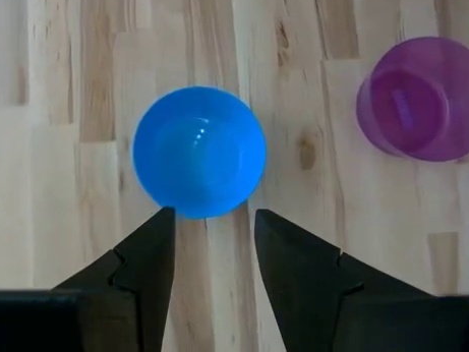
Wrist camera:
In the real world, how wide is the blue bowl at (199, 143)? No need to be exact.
12 centimetres
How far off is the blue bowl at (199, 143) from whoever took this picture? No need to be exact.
34 centimetres
